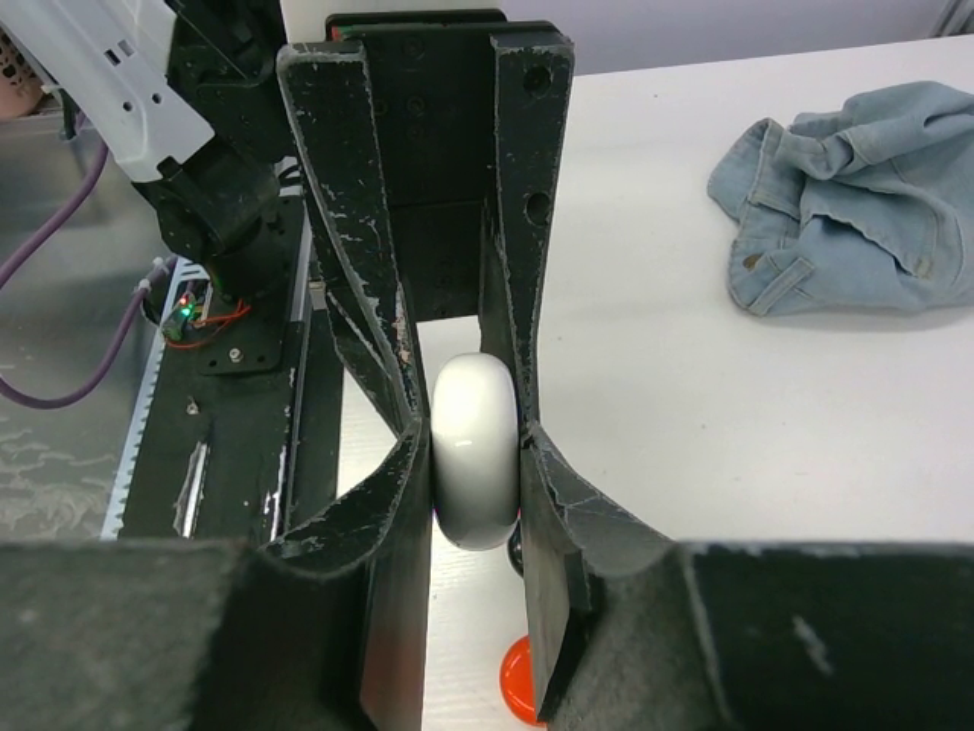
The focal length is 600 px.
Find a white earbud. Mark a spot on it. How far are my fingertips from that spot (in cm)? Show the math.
Where the fingertips would meet: pixel (479, 434), depth ≈ 14.9 cm
White earbud: pixel (475, 404), depth ≈ 13.3 cm
Ahead = object depth - fingertip depth = 13.3 - 14.9 = -1.6 cm
Right of the fingertips ≈ -0.1 cm
Down from the fingertips ≈ -0.9 cm
Total distance = √(ahead² + right² + down²) = √((-1.6)² + (-0.1)² + (-0.9)²) = 1.8 cm
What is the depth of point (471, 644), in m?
0.365
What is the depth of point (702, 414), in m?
0.432
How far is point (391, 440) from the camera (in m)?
0.442
